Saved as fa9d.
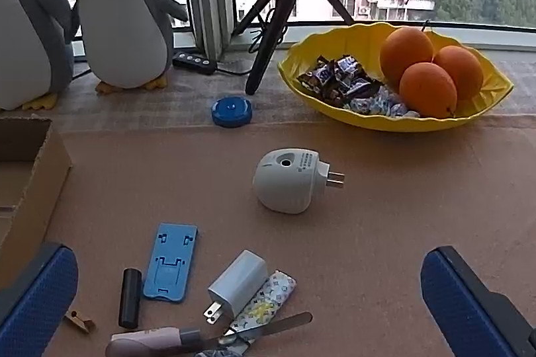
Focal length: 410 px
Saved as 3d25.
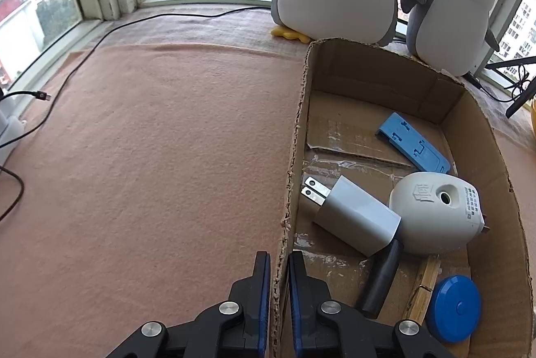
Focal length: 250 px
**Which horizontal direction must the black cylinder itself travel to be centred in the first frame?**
right

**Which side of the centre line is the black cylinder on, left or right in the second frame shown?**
right

